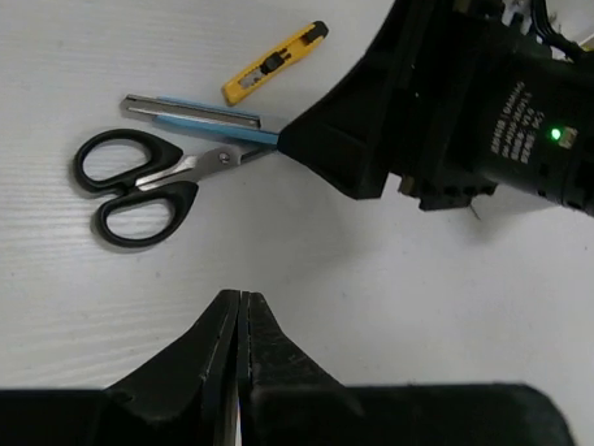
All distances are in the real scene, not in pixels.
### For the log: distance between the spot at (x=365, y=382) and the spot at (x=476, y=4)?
22.7 cm

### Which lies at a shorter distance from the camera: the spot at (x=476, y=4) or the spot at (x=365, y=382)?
the spot at (x=476, y=4)

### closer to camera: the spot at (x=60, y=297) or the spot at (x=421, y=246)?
the spot at (x=60, y=297)

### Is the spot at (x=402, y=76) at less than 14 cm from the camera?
no

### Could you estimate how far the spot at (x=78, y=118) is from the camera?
26.2 cm

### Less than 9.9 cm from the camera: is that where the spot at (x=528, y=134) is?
no

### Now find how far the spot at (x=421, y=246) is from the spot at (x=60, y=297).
25.5 cm

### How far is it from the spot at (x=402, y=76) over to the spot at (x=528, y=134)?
5.5 cm

